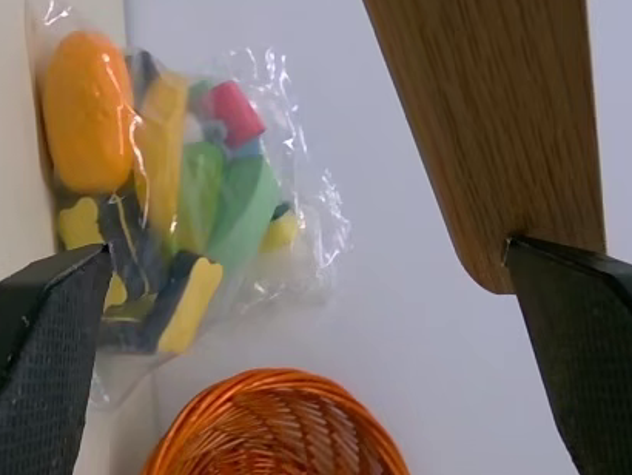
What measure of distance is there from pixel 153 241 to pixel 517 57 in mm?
256

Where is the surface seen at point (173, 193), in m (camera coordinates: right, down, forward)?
(-0.079, -0.024, 0.331)

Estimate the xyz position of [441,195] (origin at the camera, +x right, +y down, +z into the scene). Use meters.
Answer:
(0.022, -0.008, 0.112)

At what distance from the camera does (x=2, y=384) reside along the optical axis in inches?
2.37

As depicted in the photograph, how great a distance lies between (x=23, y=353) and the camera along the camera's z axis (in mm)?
64

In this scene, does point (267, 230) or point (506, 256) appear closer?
point (506, 256)

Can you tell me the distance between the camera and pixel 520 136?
101 mm

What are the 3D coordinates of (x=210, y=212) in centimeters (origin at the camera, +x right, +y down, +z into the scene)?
(-6.5, -1.6, 36.9)

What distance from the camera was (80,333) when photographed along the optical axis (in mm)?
85

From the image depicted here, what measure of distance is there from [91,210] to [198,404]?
0.155 m

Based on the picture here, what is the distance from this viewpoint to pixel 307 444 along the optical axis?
1.518 ft

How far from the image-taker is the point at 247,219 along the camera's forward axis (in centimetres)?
39.2

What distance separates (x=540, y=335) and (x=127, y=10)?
1.897 feet

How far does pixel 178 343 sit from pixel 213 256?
0.189 feet

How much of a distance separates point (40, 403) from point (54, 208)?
258mm

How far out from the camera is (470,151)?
0.104 m

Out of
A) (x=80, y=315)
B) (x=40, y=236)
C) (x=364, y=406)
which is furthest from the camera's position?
(x=364, y=406)

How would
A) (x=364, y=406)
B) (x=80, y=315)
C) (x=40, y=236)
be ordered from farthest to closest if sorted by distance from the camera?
(x=364, y=406) > (x=40, y=236) > (x=80, y=315)

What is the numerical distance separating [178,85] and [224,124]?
2.50 inches

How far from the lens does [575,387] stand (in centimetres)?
8.8

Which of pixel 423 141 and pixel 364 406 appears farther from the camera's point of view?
pixel 364 406

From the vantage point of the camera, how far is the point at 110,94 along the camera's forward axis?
0.998 feet

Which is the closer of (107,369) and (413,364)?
(107,369)
